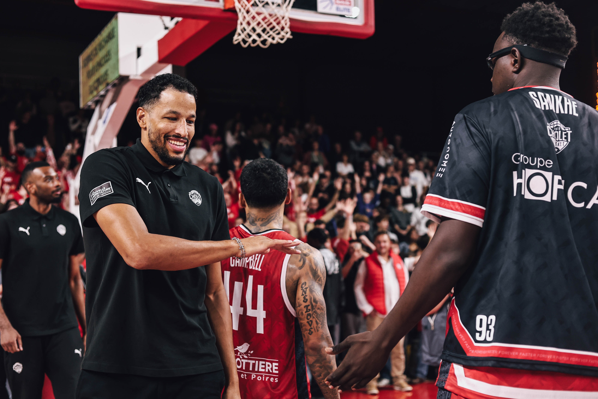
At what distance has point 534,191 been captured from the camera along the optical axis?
5.44ft

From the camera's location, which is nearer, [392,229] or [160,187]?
[160,187]

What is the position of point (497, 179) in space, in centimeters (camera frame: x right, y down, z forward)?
(61, -6, 167)

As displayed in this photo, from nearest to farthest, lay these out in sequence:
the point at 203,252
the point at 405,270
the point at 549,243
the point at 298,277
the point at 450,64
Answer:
the point at 549,243
the point at 203,252
the point at 298,277
the point at 405,270
the point at 450,64

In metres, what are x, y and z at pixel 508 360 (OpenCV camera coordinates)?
(0.61, 0.47, 1.58)

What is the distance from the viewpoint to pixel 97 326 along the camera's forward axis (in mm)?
2211

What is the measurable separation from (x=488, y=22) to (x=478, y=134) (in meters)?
14.8

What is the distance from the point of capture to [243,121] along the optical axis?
50.3ft

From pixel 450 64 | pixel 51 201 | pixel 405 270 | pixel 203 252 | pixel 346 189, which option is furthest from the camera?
pixel 450 64

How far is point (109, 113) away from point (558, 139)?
22.9 ft

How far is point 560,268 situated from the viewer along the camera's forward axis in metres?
1.62

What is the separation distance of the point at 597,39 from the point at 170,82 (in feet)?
41.4

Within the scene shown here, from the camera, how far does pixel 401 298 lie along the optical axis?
1665 mm

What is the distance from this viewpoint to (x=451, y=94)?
62.7ft

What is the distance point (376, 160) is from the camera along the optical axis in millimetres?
14656

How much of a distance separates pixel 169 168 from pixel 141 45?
209 inches

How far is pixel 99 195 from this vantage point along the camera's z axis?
7.22 feet

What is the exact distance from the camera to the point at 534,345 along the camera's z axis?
1.59 metres

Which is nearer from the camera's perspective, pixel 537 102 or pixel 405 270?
pixel 537 102

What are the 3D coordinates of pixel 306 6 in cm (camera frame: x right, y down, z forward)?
(8, -211, 592)

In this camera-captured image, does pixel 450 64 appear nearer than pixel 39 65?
No

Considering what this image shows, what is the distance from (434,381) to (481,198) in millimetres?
7499

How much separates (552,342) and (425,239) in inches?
292
